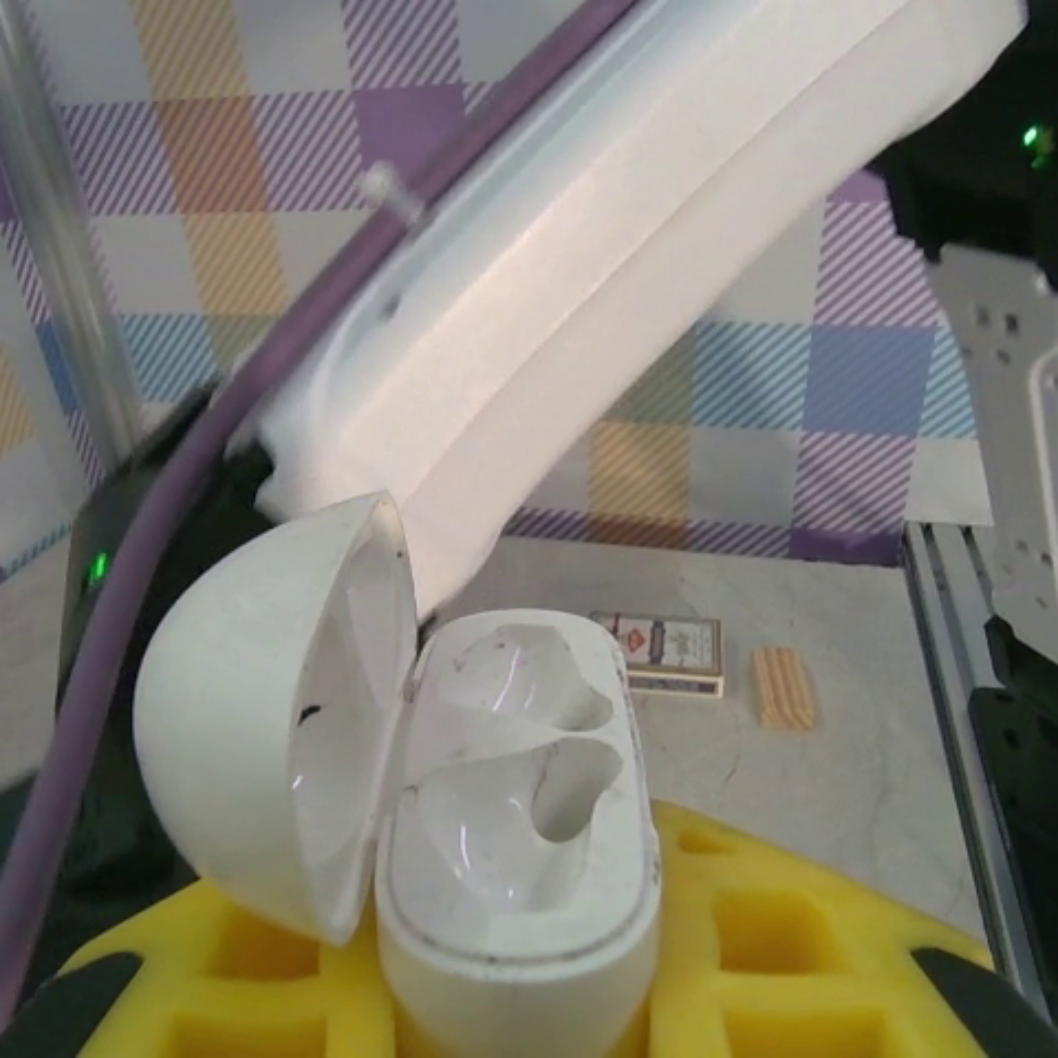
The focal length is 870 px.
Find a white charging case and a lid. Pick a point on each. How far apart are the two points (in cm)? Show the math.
White charging case: pixel (320, 761), depth ≈ 6.2 cm
Lid: pixel (276, 666), depth ≈ 5.8 cm
Difference across the image ≈ 0.8 cm
Depth difference = 6.2 − 5.8 = 0.4 cm
Total distance = √(difference across the image² + depth difference²) = √(0.8² + 0.4²) = 0.9 cm
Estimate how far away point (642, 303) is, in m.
0.175
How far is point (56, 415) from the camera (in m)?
0.801
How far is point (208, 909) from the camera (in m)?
0.067
